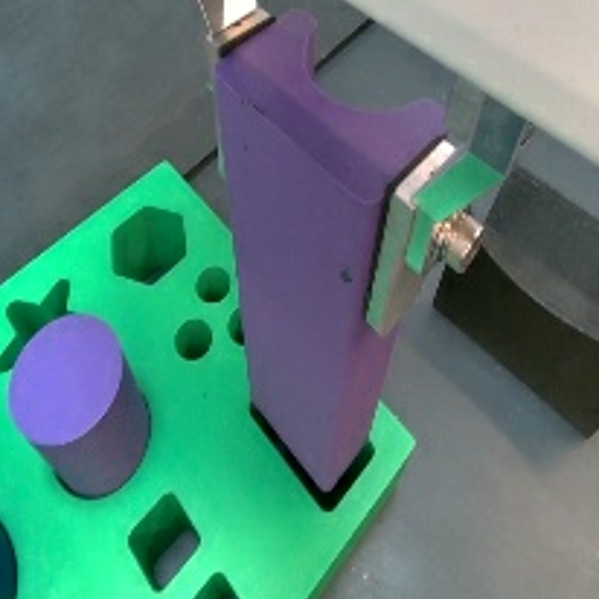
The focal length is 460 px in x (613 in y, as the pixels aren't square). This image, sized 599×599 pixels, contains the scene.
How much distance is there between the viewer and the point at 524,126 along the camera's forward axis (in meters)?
0.090

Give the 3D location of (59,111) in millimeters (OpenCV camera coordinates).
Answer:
(-177, -104, 330)

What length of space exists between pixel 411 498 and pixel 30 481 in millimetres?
214

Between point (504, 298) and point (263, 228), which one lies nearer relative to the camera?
point (263, 228)

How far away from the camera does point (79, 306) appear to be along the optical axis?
273mm

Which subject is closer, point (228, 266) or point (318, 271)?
point (318, 271)

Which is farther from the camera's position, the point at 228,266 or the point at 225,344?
the point at 228,266

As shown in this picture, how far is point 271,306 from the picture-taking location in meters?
0.169

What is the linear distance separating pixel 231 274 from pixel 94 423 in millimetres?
120

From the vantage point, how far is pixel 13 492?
222mm

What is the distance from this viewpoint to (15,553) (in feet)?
0.684

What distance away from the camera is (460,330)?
1.091 ft

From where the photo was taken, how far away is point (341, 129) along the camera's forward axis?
0.394ft

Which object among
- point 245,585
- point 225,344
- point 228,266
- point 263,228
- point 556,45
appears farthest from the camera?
point 228,266

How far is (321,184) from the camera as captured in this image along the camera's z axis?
11.6cm

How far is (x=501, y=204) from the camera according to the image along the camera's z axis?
0.364 m

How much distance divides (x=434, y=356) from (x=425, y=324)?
0.068 feet

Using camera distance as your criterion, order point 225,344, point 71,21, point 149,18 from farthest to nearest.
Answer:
point 149,18
point 71,21
point 225,344

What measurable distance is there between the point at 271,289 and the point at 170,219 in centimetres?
17.8

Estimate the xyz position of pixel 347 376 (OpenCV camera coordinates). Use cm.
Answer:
(1.6, 1.9, 15.2)

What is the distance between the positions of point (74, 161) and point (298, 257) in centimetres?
26.9

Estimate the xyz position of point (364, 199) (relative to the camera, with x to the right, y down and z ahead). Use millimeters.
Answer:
(15, -17, 107)

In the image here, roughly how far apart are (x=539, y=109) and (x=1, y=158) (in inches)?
13.68
